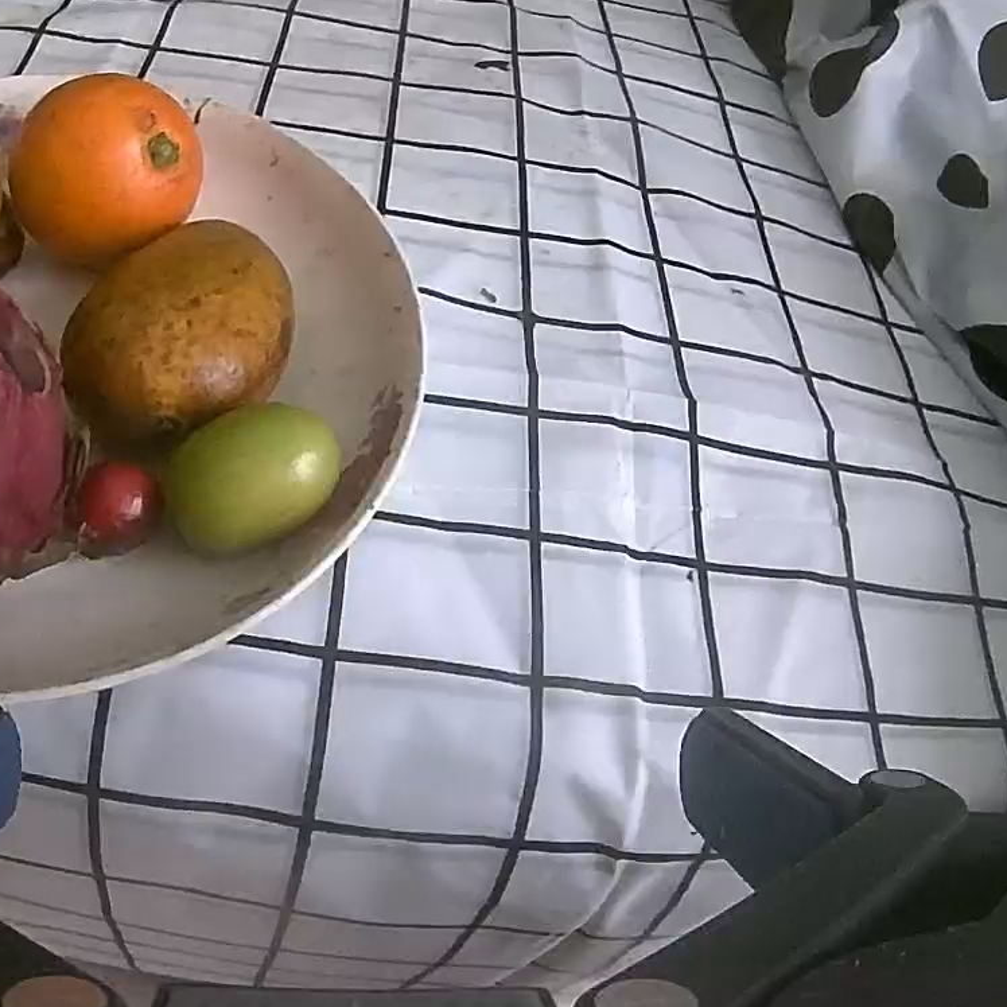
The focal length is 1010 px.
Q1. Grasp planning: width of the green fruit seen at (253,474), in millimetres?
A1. 28

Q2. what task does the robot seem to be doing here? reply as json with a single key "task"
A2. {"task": "picking up or placing produce at a plate"}

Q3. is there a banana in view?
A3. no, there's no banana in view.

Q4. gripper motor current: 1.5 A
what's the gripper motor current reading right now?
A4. the gripper motor current is 1.5 A.

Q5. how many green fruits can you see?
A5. just one

